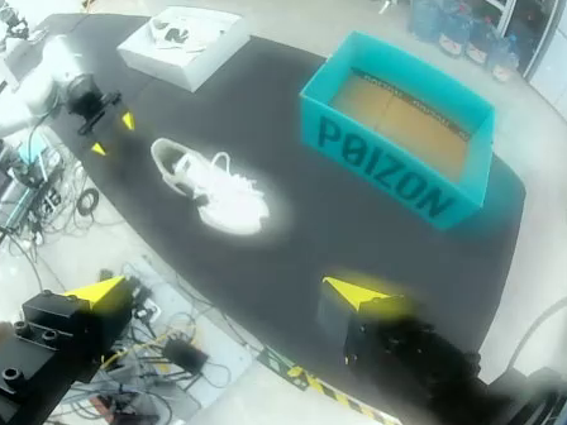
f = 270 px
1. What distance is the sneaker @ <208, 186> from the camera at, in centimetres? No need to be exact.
50 centimetres.
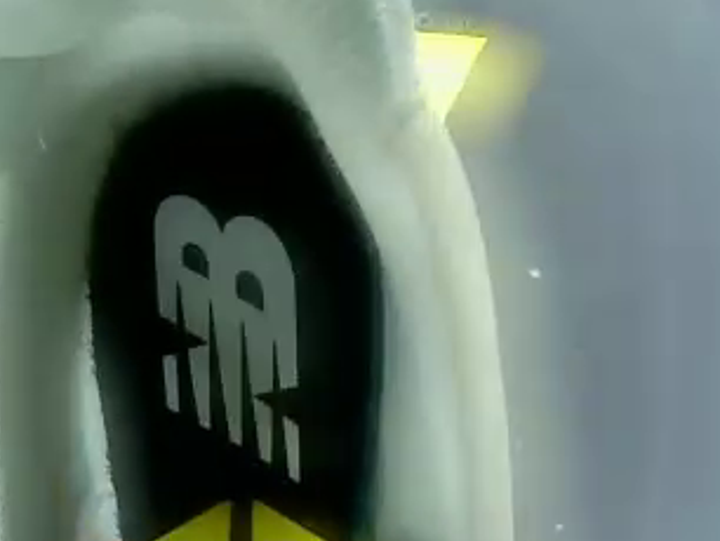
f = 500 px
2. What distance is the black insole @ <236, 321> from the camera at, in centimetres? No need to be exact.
9 centimetres.
